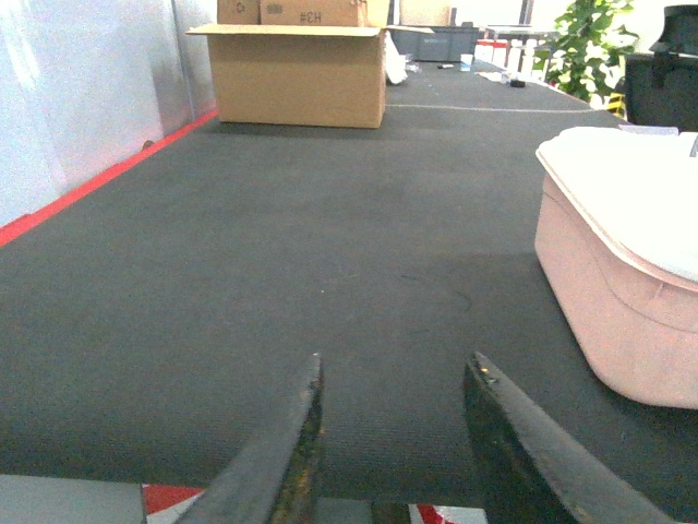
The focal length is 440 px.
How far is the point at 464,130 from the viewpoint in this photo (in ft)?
3.996

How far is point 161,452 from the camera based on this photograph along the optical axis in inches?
13.75

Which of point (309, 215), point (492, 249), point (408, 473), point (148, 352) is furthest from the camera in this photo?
point (309, 215)

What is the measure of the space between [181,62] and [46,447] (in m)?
1.163

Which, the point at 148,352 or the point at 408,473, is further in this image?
the point at 148,352

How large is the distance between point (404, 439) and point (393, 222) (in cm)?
39.6

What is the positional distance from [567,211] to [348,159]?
1.992 ft

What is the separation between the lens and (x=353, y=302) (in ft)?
1.639

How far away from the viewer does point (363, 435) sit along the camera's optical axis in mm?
355

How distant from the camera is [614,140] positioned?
1.572 feet

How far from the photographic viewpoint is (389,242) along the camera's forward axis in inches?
24.66

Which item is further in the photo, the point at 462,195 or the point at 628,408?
the point at 462,195

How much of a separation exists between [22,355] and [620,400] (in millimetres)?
550

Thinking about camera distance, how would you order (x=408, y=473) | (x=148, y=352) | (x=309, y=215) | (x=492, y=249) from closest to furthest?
(x=408, y=473), (x=148, y=352), (x=492, y=249), (x=309, y=215)

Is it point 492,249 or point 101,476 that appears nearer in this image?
point 101,476

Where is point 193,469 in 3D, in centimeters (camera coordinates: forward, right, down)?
(34.5, -13.1, 15.6)

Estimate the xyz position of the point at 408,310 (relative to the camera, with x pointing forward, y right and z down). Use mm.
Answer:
(488, 53, 42)

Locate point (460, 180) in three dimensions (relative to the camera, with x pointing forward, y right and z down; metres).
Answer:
(0.864, 0.198, -0.180)

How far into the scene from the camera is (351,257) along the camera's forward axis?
589 mm

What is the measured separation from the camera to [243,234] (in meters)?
0.647

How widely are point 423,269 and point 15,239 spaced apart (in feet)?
1.887

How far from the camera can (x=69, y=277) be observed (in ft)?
1.760

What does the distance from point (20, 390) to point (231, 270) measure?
0.805 feet
